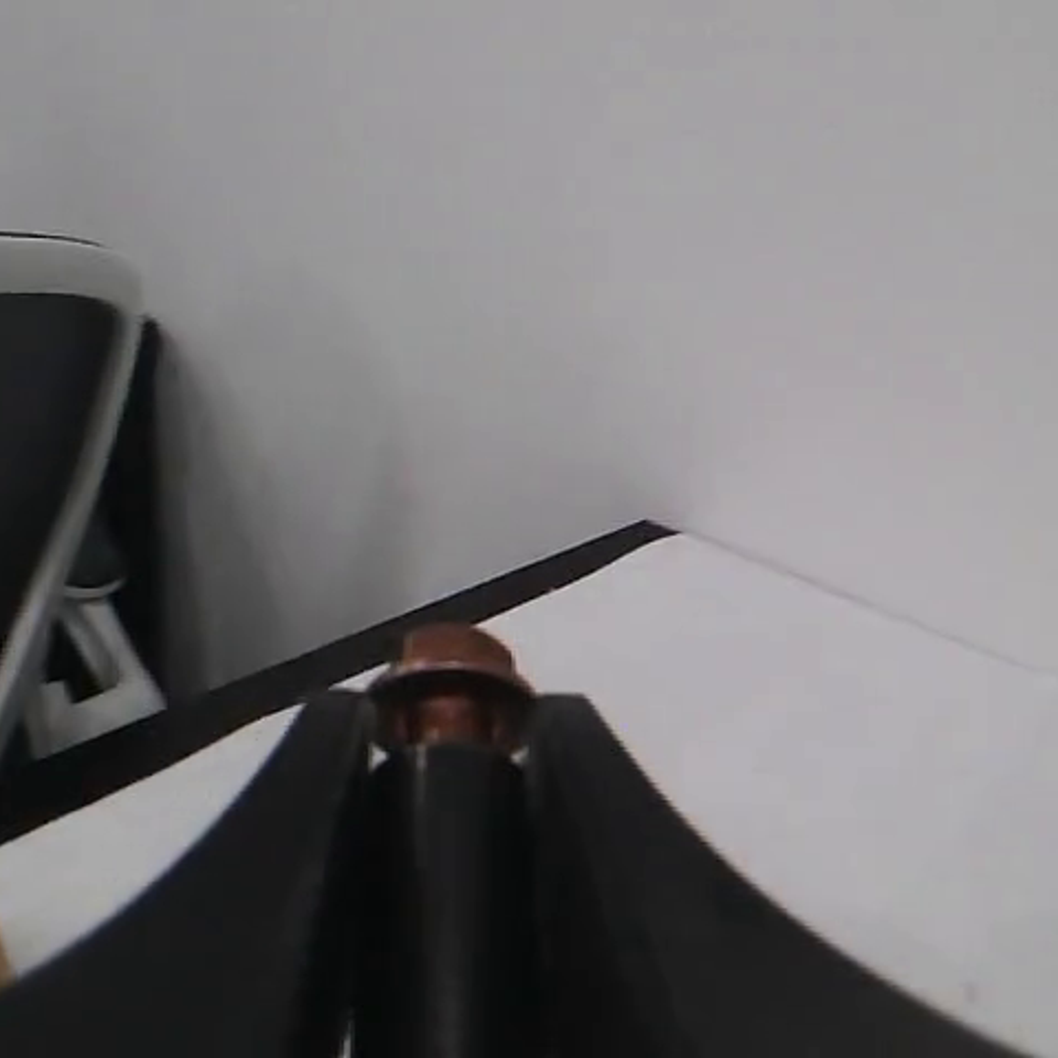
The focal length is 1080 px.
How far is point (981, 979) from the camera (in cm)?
44.6
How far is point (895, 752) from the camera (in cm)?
58.5
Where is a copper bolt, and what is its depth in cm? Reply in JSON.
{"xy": [457, 688], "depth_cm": 11.5}
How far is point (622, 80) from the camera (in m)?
0.722
